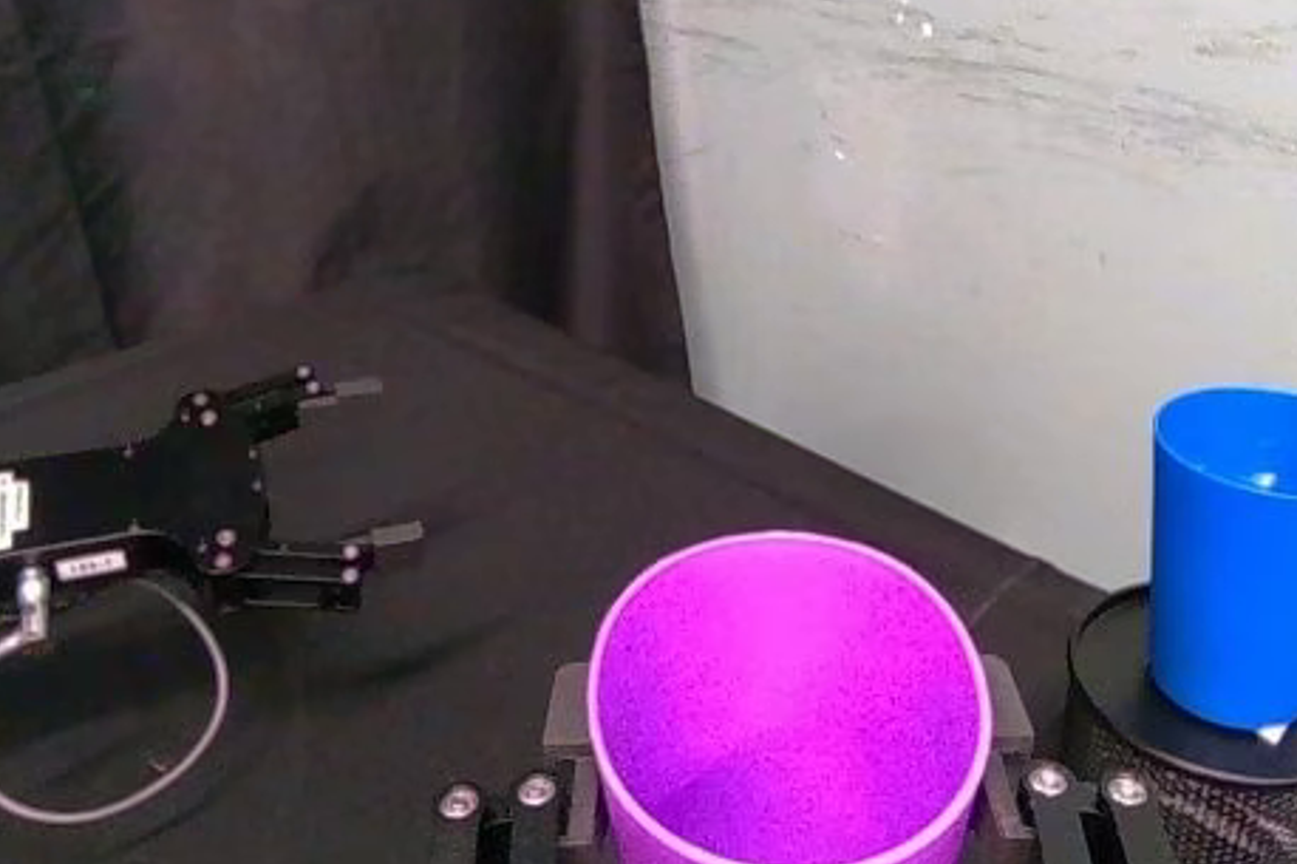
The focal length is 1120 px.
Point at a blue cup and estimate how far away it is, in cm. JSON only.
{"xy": [1272, 505], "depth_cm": 27.2}
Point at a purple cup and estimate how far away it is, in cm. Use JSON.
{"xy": [788, 689], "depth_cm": 16.9}
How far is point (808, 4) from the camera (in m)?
0.902
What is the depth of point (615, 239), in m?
1.049
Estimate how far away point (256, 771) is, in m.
0.431
